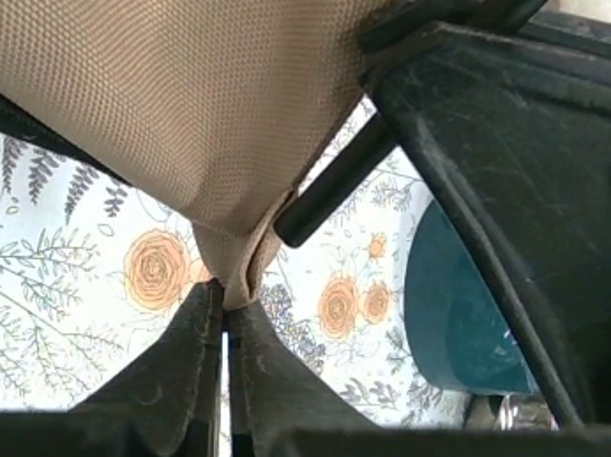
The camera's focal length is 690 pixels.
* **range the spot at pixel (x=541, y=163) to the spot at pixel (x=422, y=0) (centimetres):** 2.7
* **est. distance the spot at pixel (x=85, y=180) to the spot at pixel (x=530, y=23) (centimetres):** 23.8
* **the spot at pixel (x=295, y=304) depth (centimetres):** 40.9
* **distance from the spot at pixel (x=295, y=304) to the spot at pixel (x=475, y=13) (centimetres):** 32.6
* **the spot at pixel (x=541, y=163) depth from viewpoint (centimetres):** 9.7
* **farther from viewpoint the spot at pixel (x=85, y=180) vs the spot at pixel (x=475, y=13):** spot at pixel (x=85, y=180)
